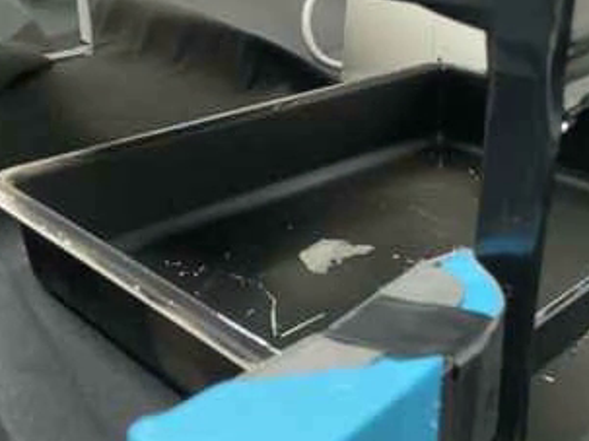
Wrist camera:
Is the point at (63, 135) in front of the point at (558, 243), as seen from the camera?
[A] No
[B] Yes
A

How far from the point at (222, 74) is the point at (63, 135)?
[A] 14.8 cm
[B] 21.5 cm
A

From where this photo was taken, how far away is the point at (222, 74)?
[A] 40.2 cm
[B] 161.9 cm
[C] 101.7 cm
[D] 63.9 cm
D

Could you figure out which of the point at (516, 228) and the point at (261, 307) is farther away?
[A] the point at (261, 307)
[B] the point at (516, 228)
A

Report the depth value at the point at (179, 210).
[A] 40.2 cm
[B] 18.7 cm
A

What distance is the point at (370, 224) from the camera at?
[A] 134.7 cm
[B] 244.4 cm
[C] 40.9 cm
[D] 74.2 cm
C

Now find how far the point at (558, 243) is from the point at (516, 228).
[A] 37.9 cm
[B] 15.2 cm
[C] 24.0 cm
[D] 59.8 cm
C

distance the point at (261, 307) and the point at (179, 210)
[A] 4.6 cm
[B] 27.4 cm
[C] 8.3 cm
[D] 15.1 cm
C

